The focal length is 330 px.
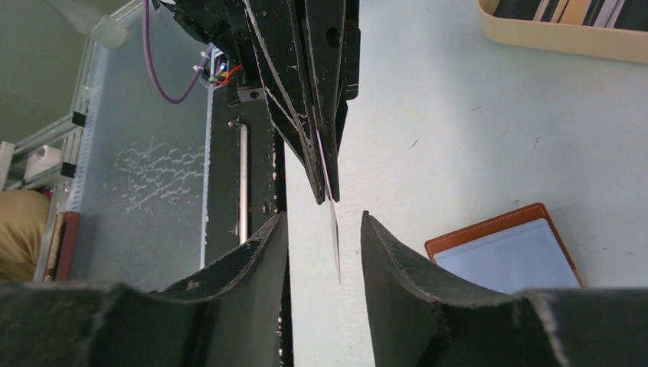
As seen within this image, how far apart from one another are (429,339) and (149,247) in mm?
547

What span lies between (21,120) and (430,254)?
114.2 centimetres

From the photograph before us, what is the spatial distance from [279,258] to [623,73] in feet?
1.15

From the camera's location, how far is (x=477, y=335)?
0.04 metres

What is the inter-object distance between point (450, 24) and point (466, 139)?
14.8 centimetres

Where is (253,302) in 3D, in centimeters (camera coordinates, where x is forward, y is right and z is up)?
(7.5, -1.6, -2.7)

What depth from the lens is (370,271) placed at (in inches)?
4.50

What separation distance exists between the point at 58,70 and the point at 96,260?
2.095 ft

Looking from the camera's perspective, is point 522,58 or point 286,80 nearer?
point 286,80

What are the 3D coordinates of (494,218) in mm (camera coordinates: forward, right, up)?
(281, 147, -30)

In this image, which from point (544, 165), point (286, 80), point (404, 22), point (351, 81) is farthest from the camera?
point (404, 22)

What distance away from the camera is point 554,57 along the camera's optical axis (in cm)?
31.9

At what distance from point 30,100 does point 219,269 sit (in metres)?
1.18

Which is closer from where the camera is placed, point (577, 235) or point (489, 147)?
point (577, 235)

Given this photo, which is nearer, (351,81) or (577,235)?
(351,81)

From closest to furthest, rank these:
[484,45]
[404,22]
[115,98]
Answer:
[484,45], [404,22], [115,98]

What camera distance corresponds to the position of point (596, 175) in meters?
0.28

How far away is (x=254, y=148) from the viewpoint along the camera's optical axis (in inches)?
18.55

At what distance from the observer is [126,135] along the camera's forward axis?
2.096 feet

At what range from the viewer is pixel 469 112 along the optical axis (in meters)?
0.34

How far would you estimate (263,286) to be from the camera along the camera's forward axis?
88 millimetres

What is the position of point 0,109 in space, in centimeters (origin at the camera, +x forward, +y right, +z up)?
(91.2, -89.3, 20.3)

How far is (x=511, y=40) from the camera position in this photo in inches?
12.99
